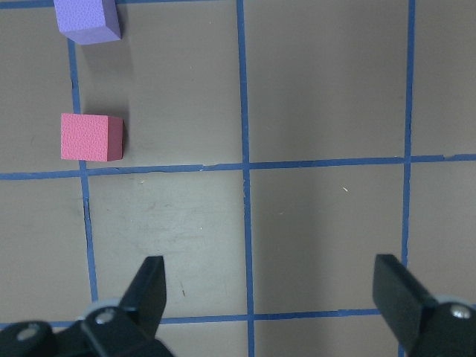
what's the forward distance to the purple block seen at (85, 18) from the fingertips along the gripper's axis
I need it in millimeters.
About 303 millimeters along the axis.
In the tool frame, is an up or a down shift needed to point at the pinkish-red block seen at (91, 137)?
The gripper should go up.
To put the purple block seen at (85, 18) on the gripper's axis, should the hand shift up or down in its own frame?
It's up.
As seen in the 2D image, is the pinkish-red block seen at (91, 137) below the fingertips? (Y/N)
N.
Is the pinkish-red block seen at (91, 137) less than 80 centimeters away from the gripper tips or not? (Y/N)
Y.
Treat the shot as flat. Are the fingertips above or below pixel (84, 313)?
The fingertips appear above pixel (84, 313) in the shot.
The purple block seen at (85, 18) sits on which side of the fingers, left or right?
For the purple block seen at (85, 18), it's left.
